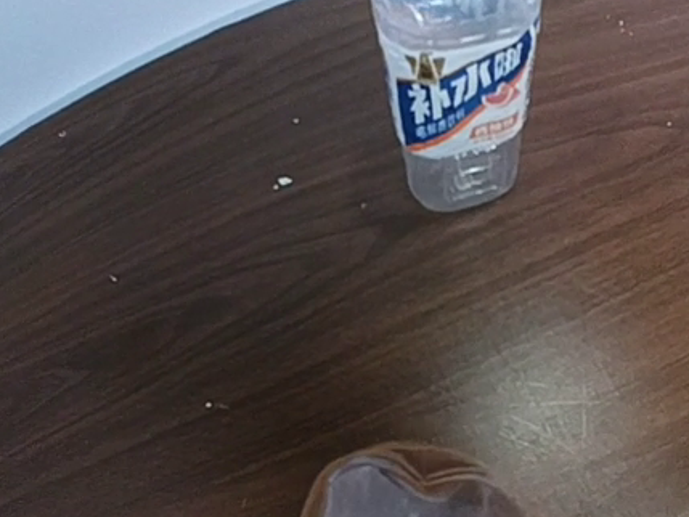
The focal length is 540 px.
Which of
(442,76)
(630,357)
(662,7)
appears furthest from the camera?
(662,7)

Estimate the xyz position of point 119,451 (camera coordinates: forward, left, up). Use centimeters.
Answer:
(28.2, 13.3, -10.9)

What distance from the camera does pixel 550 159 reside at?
30.7cm

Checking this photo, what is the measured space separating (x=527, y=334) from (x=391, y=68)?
15.2cm

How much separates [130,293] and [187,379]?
7.2 cm

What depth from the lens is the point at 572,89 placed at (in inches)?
12.89

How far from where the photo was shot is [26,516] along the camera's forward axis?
0.905 ft

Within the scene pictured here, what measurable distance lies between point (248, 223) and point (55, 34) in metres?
0.26

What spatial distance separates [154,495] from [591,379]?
243 mm

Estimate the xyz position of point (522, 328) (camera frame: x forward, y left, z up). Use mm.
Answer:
(269, -93, -36)

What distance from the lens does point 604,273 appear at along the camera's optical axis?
0.892ft

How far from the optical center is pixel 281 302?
301 millimetres

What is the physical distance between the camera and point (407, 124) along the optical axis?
23.6cm

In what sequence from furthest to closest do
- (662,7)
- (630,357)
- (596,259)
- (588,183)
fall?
(662,7) → (588,183) → (596,259) → (630,357)

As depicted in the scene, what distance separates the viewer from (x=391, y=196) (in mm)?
316

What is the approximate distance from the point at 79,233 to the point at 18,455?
156 millimetres

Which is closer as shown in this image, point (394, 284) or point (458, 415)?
point (458, 415)

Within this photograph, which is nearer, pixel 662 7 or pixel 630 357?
pixel 630 357

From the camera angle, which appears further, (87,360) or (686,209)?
(87,360)

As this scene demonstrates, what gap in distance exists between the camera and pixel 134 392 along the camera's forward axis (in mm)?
296

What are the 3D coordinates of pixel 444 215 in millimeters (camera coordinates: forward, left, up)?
(305, -57, 25)

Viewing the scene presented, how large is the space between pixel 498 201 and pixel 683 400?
15.3 centimetres

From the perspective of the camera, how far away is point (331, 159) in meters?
0.34
